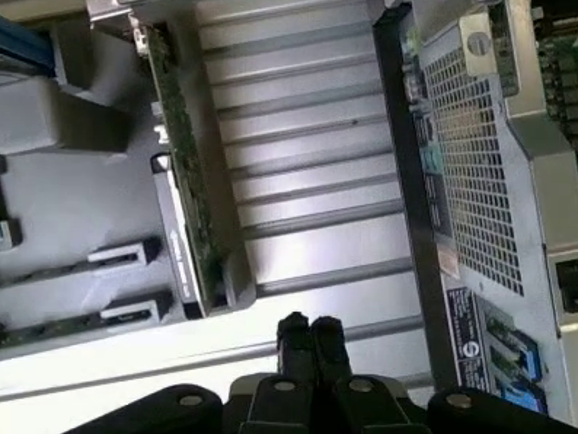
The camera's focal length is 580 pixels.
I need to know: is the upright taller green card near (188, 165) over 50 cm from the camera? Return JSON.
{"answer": false}

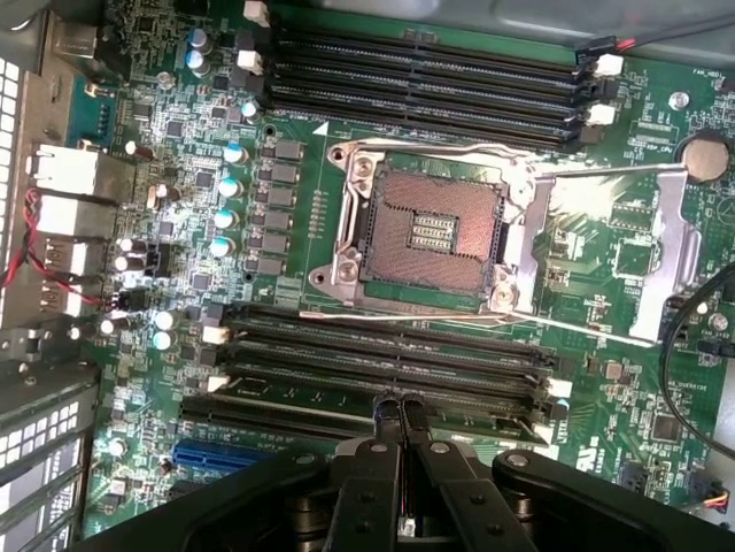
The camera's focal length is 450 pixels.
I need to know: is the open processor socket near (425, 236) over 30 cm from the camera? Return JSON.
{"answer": false}

